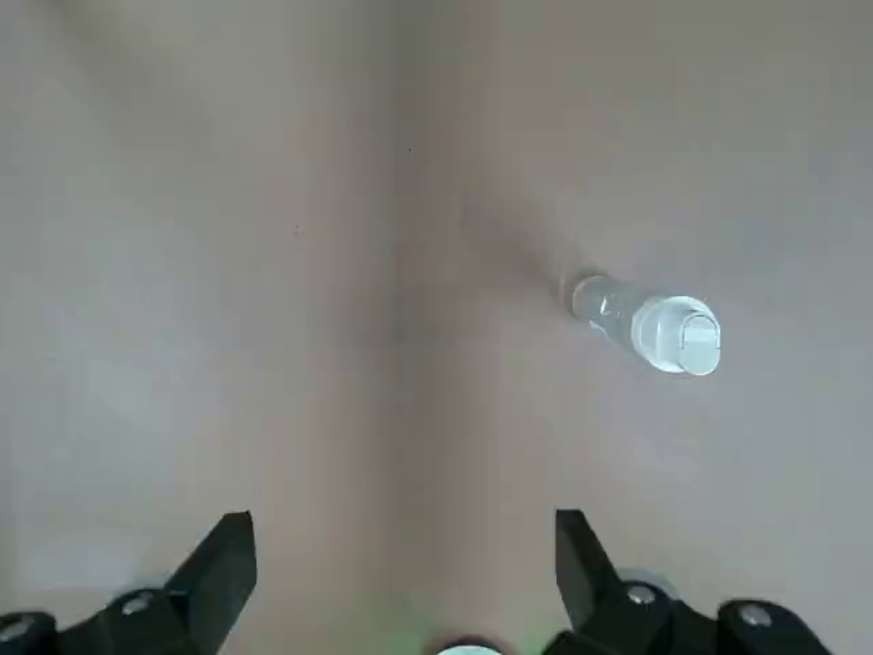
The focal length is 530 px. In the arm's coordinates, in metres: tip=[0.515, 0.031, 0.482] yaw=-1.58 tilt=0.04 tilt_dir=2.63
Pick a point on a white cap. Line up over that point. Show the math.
White cap: pixel (674, 330)
Where the gripper would land: (440, 315)
Gap right in the image ~ 0.176 m
Gap up in the image ~ 0.017 m (as if seen from straight overhead; perspective puts the point's pixel below the landing spot)
Image right, in the arm's axes = (cos(yaw), sin(yaw)) = (cos(-1.58), sin(-1.58)) = (-0.009, -1.000)
Image up, in the arm's axes = (-sin(yaw), cos(yaw)) = (1.000, -0.009)
Move = gap right * image right + gap up * image up = 0.176 * (-0.009, -1.000) + 0.017 * (1.000, -0.009) = (0.015, -0.176) m
Goal = tip + move = (0.515, 0.031) + (0.015, -0.176) = (0.530, -0.145) m
Distance to move = sqrt(0.015**2 + (-0.176)**2) = 0.177 m
Lined up already (within 0.02 m)? 0.177 >= 0.02, so no
